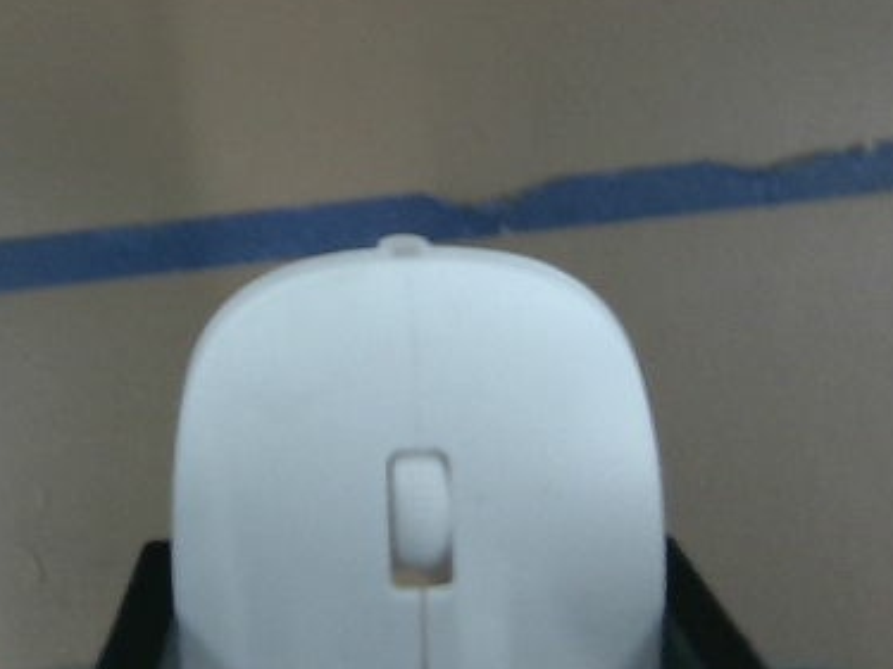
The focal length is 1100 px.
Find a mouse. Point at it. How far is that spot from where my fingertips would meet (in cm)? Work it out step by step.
Where the fingertips would meet: pixel (408, 601), depth ≈ 16.0 cm
Mouse: pixel (417, 486), depth ≈ 13.7 cm
Forward = object depth − fingertip depth = 13.7 − 16.0 = -2.3 cm
Right of the fingertips ≈ 0.0 cm
Down from the fingertips ≈ -2.3 cm
Distance = √(forward² + right² + down²) = √((-2.3)² + 0.0² + (-2.3)²) = 3.3 cm
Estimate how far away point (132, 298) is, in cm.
20.7
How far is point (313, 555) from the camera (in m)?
0.137
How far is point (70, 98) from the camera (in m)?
0.201
